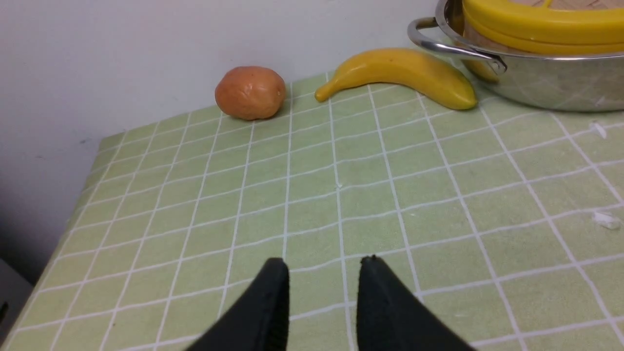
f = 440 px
At what distance from the camera does the spot at column 147, row 199 appear? No need to be exact.

The depth is 0.44 meters.

What's the distance to the spot at column 386, row 21 from the camera position? No need to be exact.

About 0.52 meters from the camera.

Distance of the pot at column 546, row 82 relative to the spot at column 69, row 105? No need to be exact.

Just about 0.54 meters.

What is the distance between the camera and the pot at column 546, row 82? No need to be exact.

The camera is 0.34 meters from the pot at column 546, row 82.

Report the depth value at the spot at column 362, row 329. No need to be exact.

Around 0.11 meters.

